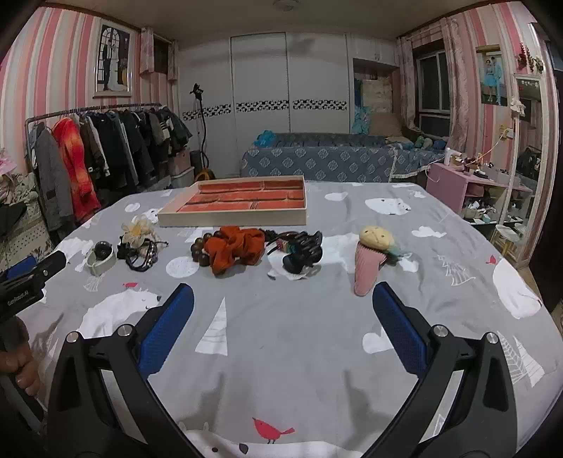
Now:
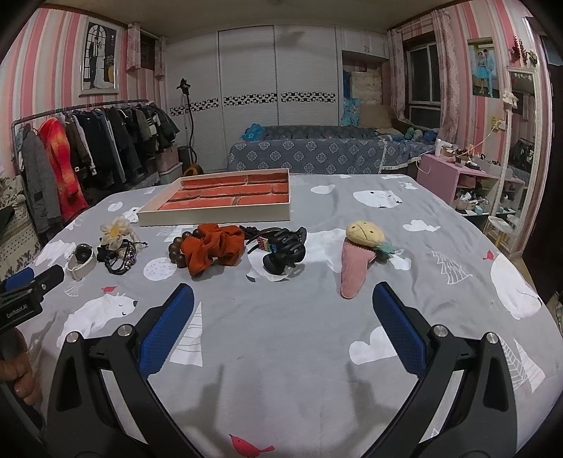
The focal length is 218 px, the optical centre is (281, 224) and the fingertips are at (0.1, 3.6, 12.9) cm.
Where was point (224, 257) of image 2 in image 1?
[246, 257]
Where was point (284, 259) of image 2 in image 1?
[302, 259]
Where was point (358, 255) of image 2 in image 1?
[370, 258]
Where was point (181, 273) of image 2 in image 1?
[204, 271]
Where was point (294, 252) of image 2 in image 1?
[312, 253]
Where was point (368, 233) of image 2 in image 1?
[380, 237]
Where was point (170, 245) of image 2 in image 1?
[192, 245]
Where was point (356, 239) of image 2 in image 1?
[368, 242]
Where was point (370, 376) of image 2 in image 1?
[381, 364]
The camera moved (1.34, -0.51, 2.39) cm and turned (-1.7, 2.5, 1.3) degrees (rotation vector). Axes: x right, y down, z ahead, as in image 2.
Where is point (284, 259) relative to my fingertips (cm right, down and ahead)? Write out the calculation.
In image 1: (302, 259)
Lens distortion: small
Corrected for the turn = (302, 259) rotated by (1.7, -2.5, -1.3) degrees = (293, 252)
Shift in x = 293 − 284 = 9 px, too small to triangulate
Depth by eye ≈ 25.7 cm
Right of the camera = (x − centre x) × depth / focal length = (284 − 281) × 25.7 / 218 = 0.4 cm
Down from the camera = (y − centre y) × depth / focal length = (259 − 224) × 25.7 / 218 = 4.1 cm
From the fingertips = (right, down, depth) − fingertips = (0.4, 4.1, 25.7) − (0.1, 3.6, 12.9) = (0.3, 0.5, 12.8) cm
Between the fingers? no
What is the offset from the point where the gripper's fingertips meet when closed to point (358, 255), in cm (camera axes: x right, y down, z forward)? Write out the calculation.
In image 1: (370, 258)
Lens distortion: small
Corrected for the turn = (370, 258) rotated by (1.7, -2.5, -1.3) degrees = (359, 249)
Shift in y = 249 − 255 = -6 px, too small to triangulate
Depth by eye ≈ 25.7 cm
Right of the camera ≈ 9.5 cm
Down from the camera ≈ 3.9 cm
From the fingertips = (right, down, depth) − fingertips = (9.5, 3.9, 25.7) − (0.1, 3.6, 12.9) = (9.4, 0.3, 12.8) cm
Between the fingers? no
